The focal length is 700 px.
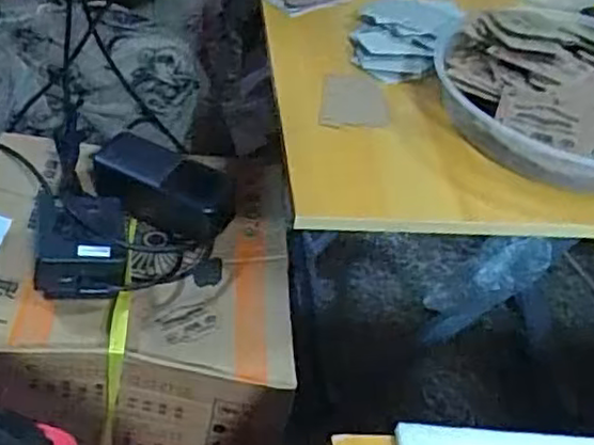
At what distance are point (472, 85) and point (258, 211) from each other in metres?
0.24

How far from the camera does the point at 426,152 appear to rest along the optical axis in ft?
1.98

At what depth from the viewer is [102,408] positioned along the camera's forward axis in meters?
0.59

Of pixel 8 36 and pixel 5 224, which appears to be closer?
pixel 5 224

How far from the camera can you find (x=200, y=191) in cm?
66.6

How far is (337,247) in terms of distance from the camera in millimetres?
1327

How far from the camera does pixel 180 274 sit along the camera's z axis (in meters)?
0.65

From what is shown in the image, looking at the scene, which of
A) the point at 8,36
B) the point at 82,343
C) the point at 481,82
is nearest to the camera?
the point at 82,343

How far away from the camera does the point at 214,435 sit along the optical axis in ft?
1.99

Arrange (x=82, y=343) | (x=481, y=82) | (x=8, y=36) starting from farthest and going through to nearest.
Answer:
(x=8, y=36), (x=481, y=82), (x=82, y=343)

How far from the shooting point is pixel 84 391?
57.6 cm

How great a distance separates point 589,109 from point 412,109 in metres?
0.15

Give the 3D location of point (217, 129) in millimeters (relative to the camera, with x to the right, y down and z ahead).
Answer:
(-110, -125, 926)

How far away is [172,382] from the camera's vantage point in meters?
0.56

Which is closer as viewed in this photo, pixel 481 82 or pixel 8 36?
pixel 481 82

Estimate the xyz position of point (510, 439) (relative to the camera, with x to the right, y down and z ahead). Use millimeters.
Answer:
(121, 126, 430)

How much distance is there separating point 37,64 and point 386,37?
0.42 m

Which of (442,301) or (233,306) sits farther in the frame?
(442,301)

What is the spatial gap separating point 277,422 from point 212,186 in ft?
0.74

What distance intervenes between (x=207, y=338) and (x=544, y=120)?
1.063 feet

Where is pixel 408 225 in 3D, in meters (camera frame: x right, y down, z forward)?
(0.080, 0.002, 0.533)

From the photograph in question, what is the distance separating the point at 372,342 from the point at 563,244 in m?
0.42

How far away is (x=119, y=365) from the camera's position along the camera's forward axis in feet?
1.82
